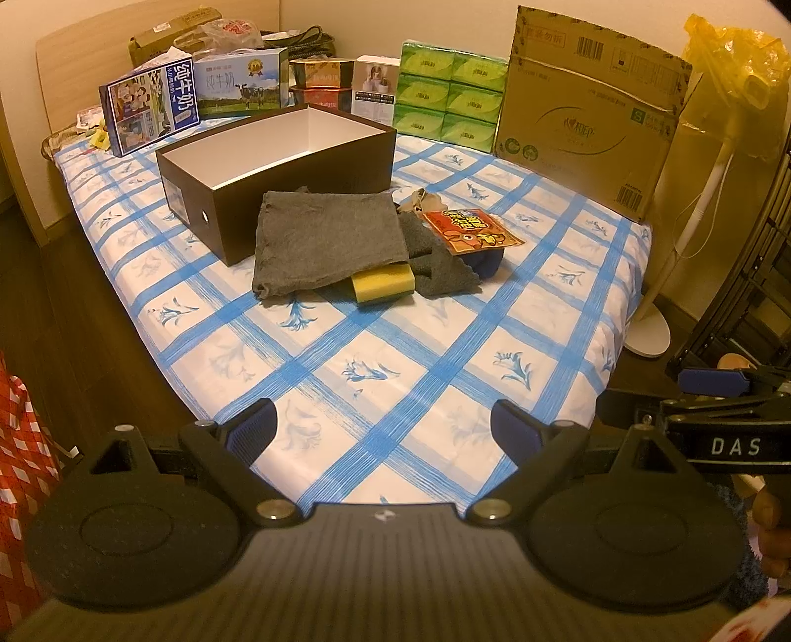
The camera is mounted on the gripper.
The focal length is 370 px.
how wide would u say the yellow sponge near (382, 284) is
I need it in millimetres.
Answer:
42 mm or so.
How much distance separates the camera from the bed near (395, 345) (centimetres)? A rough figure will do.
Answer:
Maybe 41 cm.
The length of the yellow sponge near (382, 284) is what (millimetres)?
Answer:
Estimated 73 mm.
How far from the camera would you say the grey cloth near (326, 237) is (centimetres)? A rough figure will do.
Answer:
Roughly 45 cm.
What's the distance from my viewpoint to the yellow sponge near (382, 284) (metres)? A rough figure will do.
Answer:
Approximately 0.42 m.
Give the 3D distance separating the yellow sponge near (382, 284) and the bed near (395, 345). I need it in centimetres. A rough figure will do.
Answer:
Around 7 cm, point to point.
